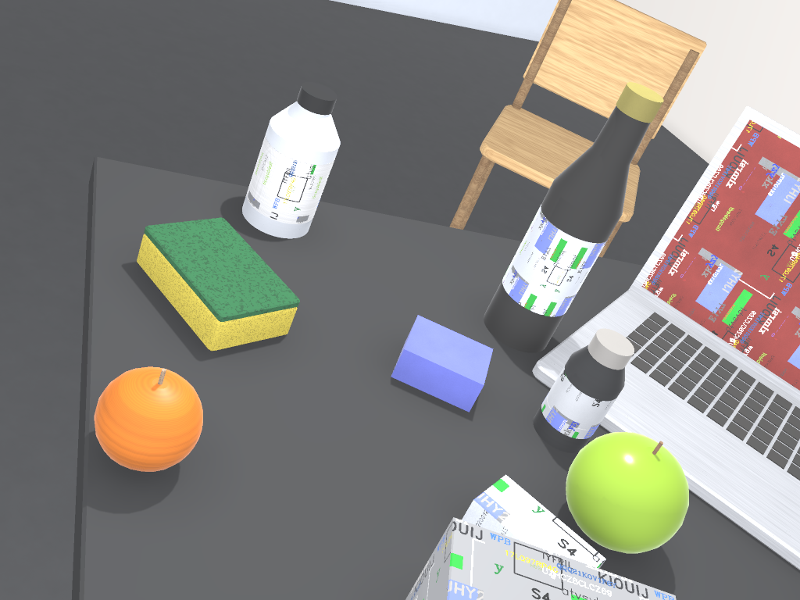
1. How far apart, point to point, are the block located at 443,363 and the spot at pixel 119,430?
The 3D distance between the block located at 443,363 and the spot at pixel 119,430 comes to 25.7 cm.
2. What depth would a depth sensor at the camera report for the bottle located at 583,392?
The distance between the lens and the bottle located at 583,392 is 67.5 cm.
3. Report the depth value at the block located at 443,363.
The camera's distance to the block located at 443,363 comes out to 68.9 cm.
